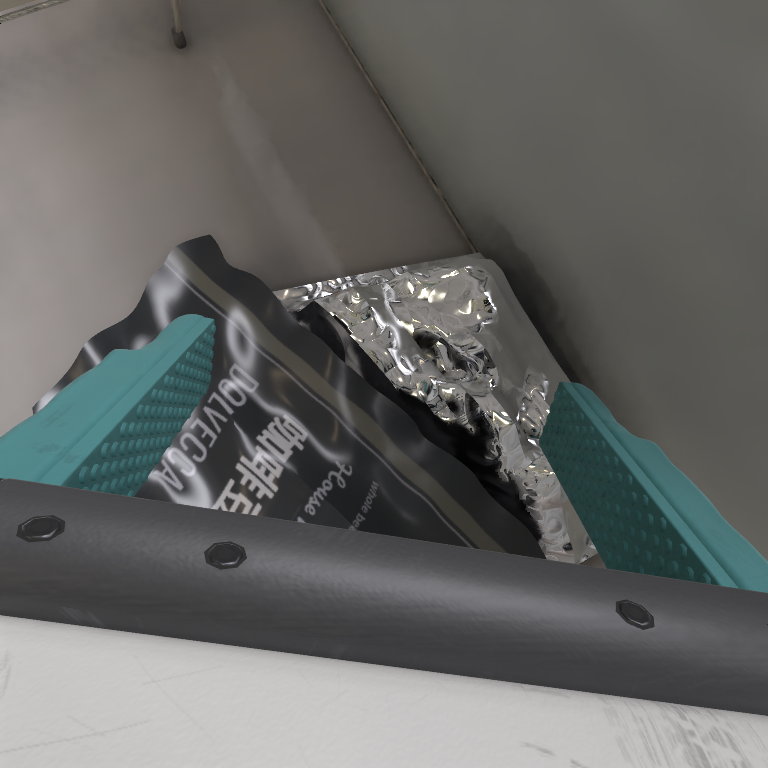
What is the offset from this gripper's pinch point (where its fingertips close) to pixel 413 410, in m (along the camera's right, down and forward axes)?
(0.018, 0.016, 0.165)

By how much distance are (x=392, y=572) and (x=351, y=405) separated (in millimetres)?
252

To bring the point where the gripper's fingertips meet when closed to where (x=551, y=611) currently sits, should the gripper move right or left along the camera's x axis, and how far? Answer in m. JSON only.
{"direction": "right", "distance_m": 0.020}

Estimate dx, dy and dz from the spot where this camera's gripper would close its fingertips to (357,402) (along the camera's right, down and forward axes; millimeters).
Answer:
(-15, 10, 136)

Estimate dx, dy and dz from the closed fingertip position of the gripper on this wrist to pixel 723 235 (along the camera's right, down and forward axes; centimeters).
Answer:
(13.1, -5.8, 3.5)

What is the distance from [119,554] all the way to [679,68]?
23.6cm

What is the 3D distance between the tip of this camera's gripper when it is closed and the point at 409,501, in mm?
150

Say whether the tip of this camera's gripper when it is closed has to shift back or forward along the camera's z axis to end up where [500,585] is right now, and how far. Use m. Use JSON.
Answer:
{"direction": "back", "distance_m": 0.115}

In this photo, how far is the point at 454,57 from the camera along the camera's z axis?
0.324 m

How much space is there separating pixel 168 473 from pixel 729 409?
0.889 ft

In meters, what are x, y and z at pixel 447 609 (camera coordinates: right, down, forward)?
(0.007, 0.026, 0.065)

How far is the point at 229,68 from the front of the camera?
42.5cm

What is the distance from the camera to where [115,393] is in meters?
0.118

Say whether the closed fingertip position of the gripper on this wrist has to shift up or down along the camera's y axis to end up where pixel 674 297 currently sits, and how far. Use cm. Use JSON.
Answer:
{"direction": "up", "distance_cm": 3.9}

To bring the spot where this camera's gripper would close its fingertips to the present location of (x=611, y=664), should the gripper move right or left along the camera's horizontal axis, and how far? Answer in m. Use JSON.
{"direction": "right", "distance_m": 0.025}

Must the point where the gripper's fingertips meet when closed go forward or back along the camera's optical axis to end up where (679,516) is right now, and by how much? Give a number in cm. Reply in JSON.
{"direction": "back", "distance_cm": 6.7}

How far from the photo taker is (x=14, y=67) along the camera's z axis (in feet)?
1.334

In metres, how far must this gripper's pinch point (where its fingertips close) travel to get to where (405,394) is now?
0.163

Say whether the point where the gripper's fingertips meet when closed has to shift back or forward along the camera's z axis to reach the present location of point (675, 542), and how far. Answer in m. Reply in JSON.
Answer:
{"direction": "back", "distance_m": 0.072}

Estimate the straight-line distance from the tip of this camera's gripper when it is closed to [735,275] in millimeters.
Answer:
150
